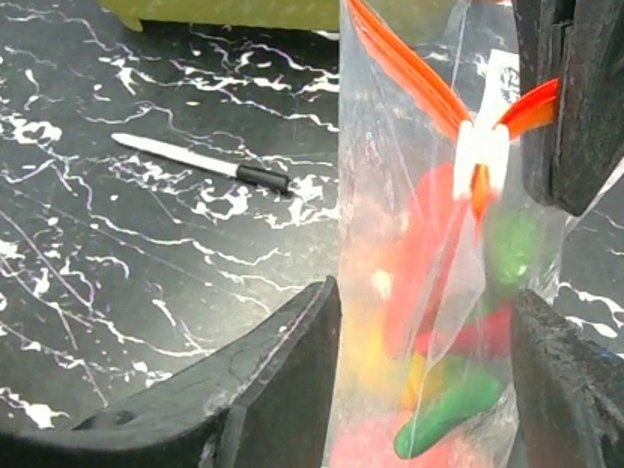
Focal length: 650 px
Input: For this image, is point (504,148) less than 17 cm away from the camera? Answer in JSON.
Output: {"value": true}
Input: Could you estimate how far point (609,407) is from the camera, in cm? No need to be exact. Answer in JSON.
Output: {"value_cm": 7}
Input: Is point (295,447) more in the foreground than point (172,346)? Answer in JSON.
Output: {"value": true}
